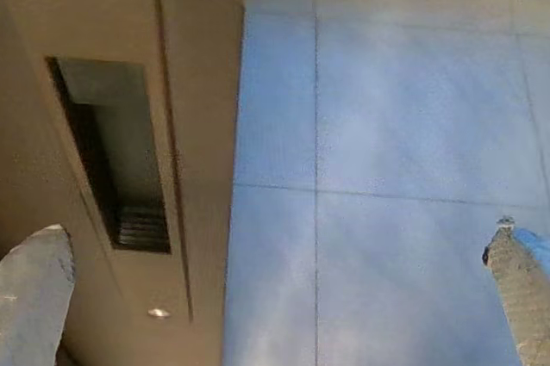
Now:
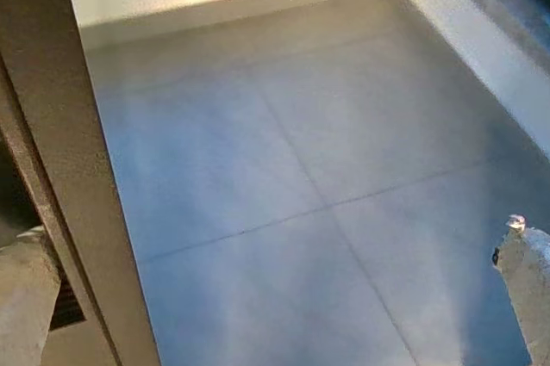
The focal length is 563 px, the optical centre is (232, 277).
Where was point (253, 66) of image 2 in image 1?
[524, 38]
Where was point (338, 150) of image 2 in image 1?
out of view
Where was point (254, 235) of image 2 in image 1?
[472, 210]
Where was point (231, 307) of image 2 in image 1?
[428, 271]
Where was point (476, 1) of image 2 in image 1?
out of view
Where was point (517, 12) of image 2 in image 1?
out of view
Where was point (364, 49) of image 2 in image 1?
out of view
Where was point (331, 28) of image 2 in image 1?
out of view
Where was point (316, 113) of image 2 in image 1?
out of view
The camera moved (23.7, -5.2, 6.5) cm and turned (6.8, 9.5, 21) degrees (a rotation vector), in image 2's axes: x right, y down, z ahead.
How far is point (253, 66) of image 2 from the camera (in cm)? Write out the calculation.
Match in image 1: (524, 38)
Lens distortion: small
With the camera's turn undone = (524, 38) rotated by (-6.8, -9.5, -21) degrees = (325, 60)
Disparity in x = 325 − 253 = 72 px
Pixels from centre = 325 − 232 = 93 px
Depth = (focal length × move right − pixels from centre × move ahead) / disparity = (563 × 23.7 − 93 × 6.5) / 72 = (13343.1 − 604.5) / 72 = 12738.6 / 72 = 176.9 cm
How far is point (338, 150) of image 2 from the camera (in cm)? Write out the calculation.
Match in image 1: out of view, so can't triangulate
Estimated depth ≈ 158.2 cm
